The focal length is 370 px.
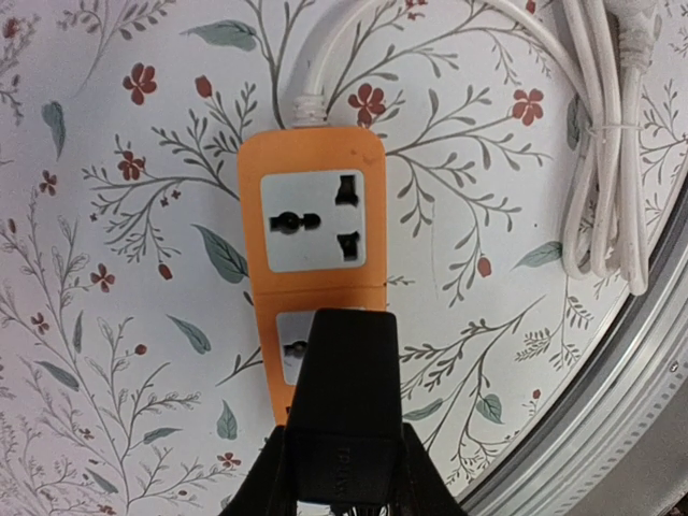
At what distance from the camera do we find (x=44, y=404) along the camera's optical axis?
178 mm

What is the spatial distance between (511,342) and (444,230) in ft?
0.258

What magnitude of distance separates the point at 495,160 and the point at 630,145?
64 millimetres

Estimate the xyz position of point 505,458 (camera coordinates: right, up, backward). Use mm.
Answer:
(121, -151, -223)

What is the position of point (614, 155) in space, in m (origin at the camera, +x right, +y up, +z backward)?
(0.118, 0.042, -0.125)

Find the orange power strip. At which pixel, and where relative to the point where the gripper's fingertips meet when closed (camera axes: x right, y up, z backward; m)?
(312,215), offset (-0.010, 0.065, -0.028)

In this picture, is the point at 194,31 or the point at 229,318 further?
the point at 229,318

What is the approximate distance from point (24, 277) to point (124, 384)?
0.083m

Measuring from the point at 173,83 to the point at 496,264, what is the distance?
0.543 feet

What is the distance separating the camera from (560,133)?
14.6cm

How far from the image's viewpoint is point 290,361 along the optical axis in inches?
5.42

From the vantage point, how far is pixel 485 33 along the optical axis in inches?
5.13

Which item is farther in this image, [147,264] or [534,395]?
[534,395]

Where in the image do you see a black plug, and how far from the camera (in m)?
(344,398), 0.079 m

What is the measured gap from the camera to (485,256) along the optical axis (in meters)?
0.163

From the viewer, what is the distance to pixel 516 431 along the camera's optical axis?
208 millimetres

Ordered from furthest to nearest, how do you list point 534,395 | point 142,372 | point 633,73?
point 534,395
point 142,372
point 633,73

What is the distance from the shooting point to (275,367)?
5.47 inches

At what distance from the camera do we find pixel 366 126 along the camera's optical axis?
0.463ft
